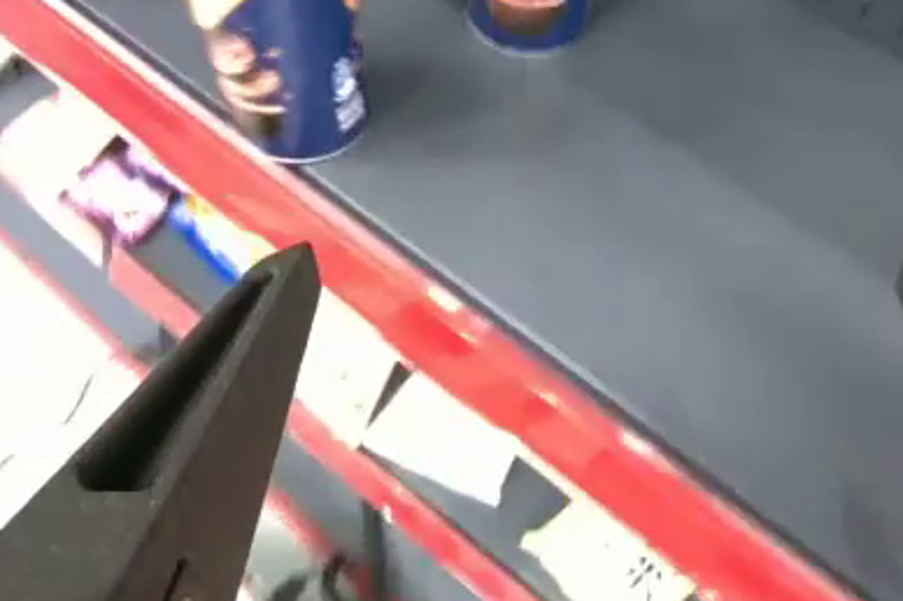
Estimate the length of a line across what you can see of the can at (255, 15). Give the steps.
Real size ≈ 6.2 cm
Edge pixels: (197, 22), (357, 5)
Apparent size = sqrt((357 - 197)^2 + (22 - 5)^2) = 161 px
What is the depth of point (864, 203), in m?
0.379
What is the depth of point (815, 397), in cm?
31.6
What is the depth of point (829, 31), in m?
0.454
